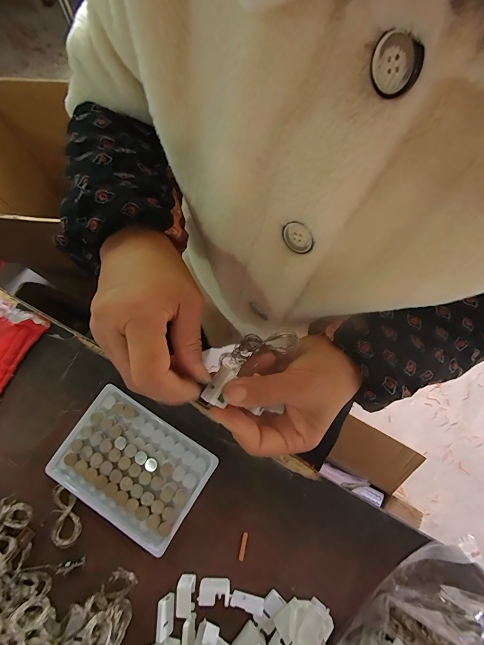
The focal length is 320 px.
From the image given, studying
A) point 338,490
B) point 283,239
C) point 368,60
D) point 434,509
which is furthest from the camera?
point 434,509

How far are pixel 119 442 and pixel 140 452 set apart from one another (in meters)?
0.022

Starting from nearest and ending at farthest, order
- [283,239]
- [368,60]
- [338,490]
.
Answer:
[368,60]
[283,239]
[338,490]

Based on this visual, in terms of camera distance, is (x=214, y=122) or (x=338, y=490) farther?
(x=338, y=490)

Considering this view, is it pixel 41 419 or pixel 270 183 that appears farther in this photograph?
pixel 41 419

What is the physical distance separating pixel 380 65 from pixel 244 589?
1.240ft

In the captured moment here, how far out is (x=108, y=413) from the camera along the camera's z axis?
30.5cm

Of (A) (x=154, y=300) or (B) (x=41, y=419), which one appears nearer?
(A) (x=154, y=300)

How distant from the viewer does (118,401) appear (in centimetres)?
30.6

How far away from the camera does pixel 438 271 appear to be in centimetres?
19.4

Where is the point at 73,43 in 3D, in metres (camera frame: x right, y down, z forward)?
(-0.138, -0.229, 0.260)

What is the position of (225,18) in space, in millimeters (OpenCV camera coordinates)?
(-8, -153, 160)

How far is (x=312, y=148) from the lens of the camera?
0.578 feet

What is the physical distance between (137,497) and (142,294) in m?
0.198

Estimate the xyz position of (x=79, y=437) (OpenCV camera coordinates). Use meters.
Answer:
(-0.151, 0.107, 0.294)

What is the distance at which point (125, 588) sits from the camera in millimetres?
273

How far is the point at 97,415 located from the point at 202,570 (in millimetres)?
167

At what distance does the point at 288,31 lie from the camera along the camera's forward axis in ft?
0.500

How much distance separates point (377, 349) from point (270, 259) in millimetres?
106

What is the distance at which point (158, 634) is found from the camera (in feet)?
0.839

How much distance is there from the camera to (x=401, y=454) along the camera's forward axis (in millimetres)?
765

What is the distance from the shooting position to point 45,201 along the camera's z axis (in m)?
0.940

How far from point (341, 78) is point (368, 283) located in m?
0.121
